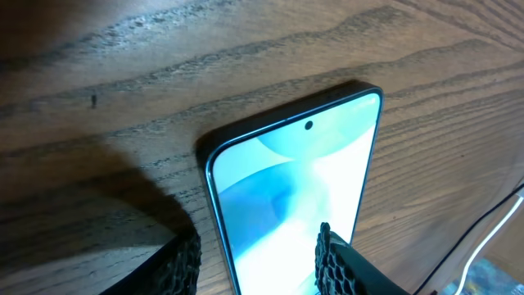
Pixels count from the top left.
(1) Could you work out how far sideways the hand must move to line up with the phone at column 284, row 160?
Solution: 0.9 centimeters to the right
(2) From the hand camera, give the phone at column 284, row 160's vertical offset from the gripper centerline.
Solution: 2.7 centimeters up
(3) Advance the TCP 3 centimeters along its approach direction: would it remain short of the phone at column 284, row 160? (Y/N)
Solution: N
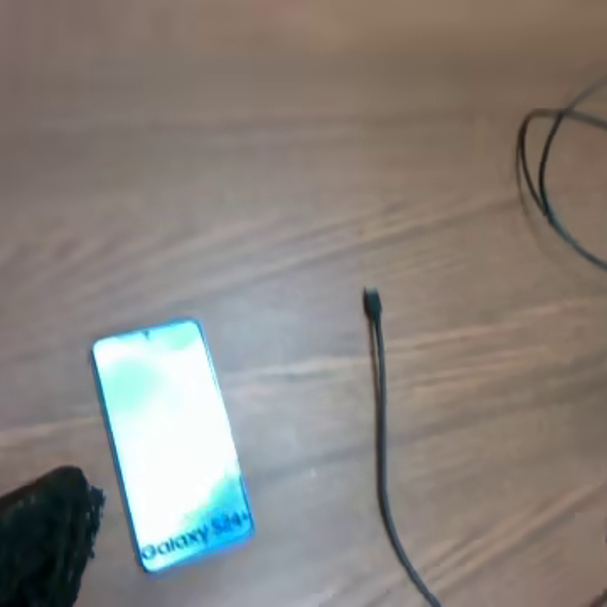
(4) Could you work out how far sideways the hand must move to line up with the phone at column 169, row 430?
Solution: 13.1 centimeters to the left
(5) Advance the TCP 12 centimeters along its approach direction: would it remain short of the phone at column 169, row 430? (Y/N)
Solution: Y
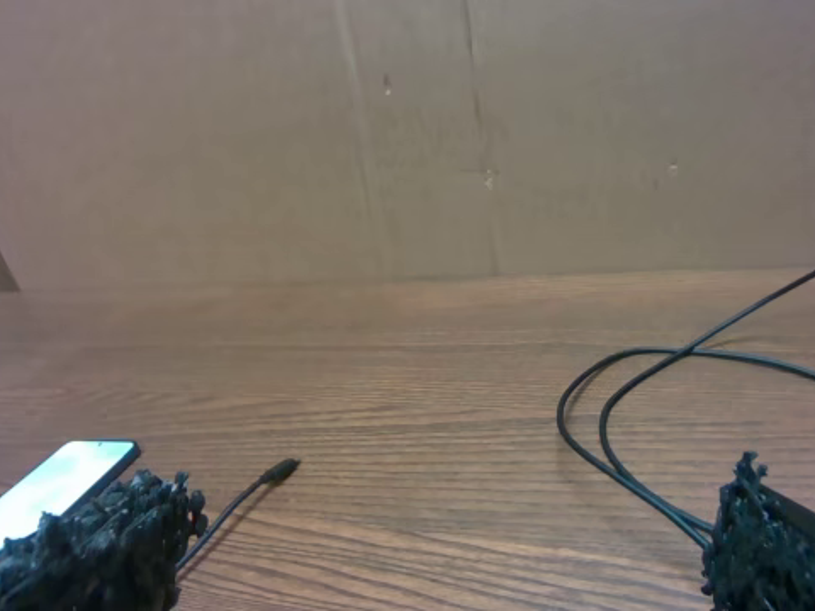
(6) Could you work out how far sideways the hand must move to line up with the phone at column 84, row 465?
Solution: 29.1 centimeters to the left
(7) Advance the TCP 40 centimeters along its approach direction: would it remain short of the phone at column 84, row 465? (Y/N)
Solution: N
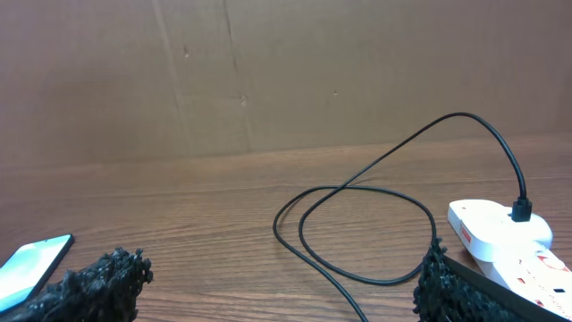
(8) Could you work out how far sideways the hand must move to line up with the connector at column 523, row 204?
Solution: 22.1 centimeters to the right
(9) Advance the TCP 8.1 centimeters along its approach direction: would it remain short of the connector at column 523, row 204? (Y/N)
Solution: Y
